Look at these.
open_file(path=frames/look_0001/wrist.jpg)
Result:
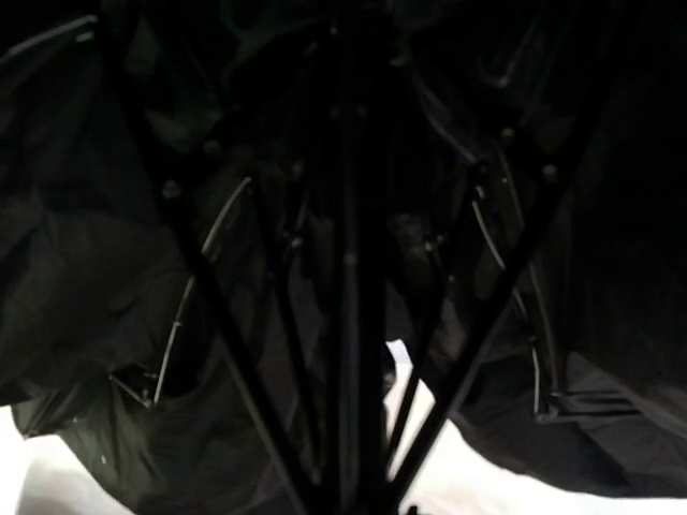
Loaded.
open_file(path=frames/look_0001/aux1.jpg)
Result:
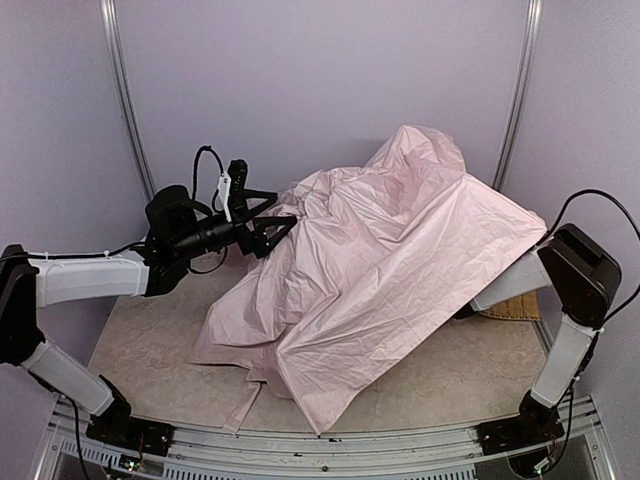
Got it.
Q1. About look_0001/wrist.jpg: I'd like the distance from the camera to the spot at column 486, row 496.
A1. 0.534 m

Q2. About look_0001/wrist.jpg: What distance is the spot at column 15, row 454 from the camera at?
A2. 0.403 m

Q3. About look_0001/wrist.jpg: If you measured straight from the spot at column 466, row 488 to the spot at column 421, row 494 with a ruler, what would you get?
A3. 0.058 m

